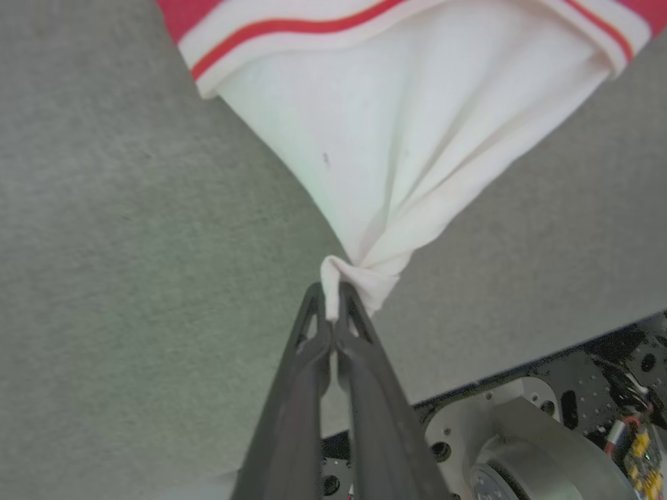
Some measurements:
<question>How far is the red jersey garment seen at (x=392, y=138) to the spot at (x=89, y=133)? Roughly is fine.</question>
<answer>Roughly 0.10 m in a straight line.</answer>
<question>depth of the spot at (x=579, y=224)
Roughly is fine.</question>
<answer>The camera is 0.14 m from the spot at (x=579, y=224).</answer>
<question>Verify: the spot at (x=397, y=401) has smaller depth from the camera than the spot at (x=35, y=28). Yes or no?</question>
<answer>Yes</answer>
<question>Is it more than 0.22 m from the camera to the red jersey garment seen at (x=392, y=138)? Yes or no?</question>
<answer>No</answer>
<question>For this image, determine the depth of the spot at (x=417, y=273). Roughly is fine.</question>
<answer>Somewhere near 0.14 m.</answer>
<question>The spot at (x=417, y=273) and the spot at (x=397, y=401): distance? Roughly is fine.</question>
<answer>It's about 0.08 m.</answer>
